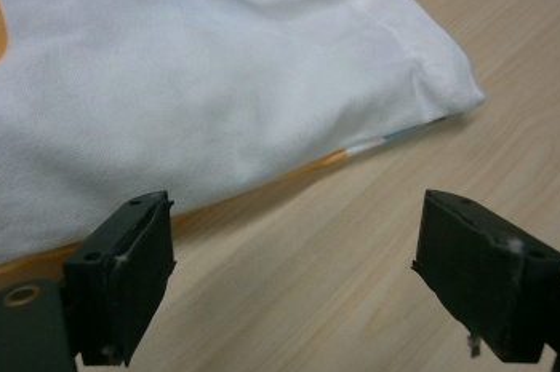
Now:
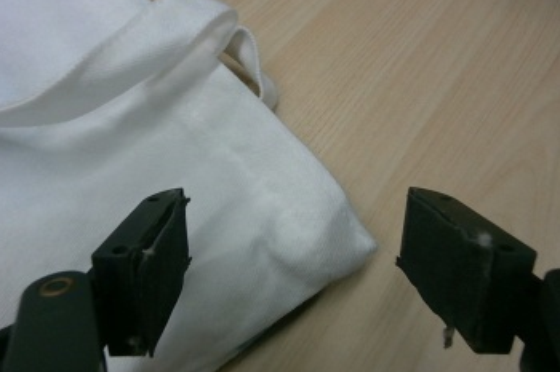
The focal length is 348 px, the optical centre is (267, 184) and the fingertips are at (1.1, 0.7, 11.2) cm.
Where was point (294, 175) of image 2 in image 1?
[436, 42]
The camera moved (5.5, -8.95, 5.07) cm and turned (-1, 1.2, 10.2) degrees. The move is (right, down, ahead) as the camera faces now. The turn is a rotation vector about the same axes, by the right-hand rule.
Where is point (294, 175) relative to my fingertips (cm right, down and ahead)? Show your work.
In image 1: (436, 42)
Lens distortion: small
Without the rotation = (436, 42) rotated by (1, -1.2, -10.2) degrees = (400, 9)
Shift in y = 9 - 175 = -166 px
Pixels from centre = 9 - 184 = -175 px
Depth = (focal length * move down - pixels from centre * move ahead) / shift = (348 * (-8.95) - (-175) * 5.07) / (-166) = (-3114.6 - (-887.25)) / (-166) = -2227.35 / (-166) = 13.4 cm
Right of the camera = (x - centre x) * depth / focal length = (294 - 267) * 13.4 / 348 = 1.0 cm
Down from the camera = (y - centre y) * depth / focal length = (175 - 184) * 13.4 / 348 = -0.3 cm
From the fingertips = (right, down, depth) - fingertips = (1.0, -0.3, 13.4) - (1.1, 0.7, 11.2) = (-0.1, -1.0, 2.2) cm
Would closing now pinch that exact spot? no
